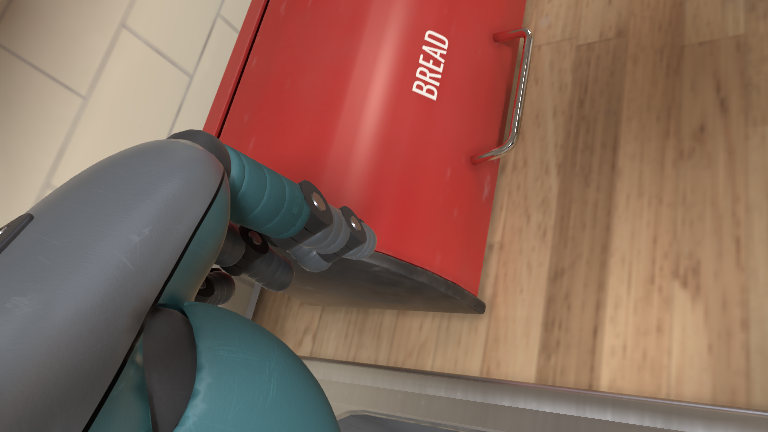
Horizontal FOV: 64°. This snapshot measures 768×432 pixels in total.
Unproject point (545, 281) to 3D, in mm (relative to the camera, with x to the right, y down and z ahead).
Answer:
(119, 48, 449)

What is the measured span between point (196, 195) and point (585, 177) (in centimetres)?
40.0

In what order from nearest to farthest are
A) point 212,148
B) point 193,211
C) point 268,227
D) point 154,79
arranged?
point 193,211 → point 212,148 → point 268,227 → point 154,79

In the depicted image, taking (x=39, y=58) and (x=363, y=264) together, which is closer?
(x=363, y=264)

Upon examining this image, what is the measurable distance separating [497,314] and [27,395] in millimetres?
410

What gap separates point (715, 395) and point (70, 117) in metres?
0.483

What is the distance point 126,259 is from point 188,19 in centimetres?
52.0

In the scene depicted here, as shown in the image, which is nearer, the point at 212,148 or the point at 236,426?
the point at 236,426

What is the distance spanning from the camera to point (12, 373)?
7.3 centimetres

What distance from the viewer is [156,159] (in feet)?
0.392

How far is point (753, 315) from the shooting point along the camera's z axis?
365 mm

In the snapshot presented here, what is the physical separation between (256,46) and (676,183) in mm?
336

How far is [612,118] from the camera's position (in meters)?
0.477

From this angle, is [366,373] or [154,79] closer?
[366,373]

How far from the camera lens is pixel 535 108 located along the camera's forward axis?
52.3 centimetres

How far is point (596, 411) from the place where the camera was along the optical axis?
388 millimetres

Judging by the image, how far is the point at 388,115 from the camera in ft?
1.477

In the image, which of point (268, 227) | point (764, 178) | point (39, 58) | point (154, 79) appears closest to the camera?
point (268, 227)

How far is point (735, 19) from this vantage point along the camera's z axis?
45.5 centimetres

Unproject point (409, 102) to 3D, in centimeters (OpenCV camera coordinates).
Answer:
(1.9, -8.5, 45.9)

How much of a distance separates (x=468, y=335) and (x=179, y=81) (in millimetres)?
337

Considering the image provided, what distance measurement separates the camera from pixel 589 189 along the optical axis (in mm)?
462

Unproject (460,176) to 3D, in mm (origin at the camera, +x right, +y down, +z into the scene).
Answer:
(58, -30, 466)
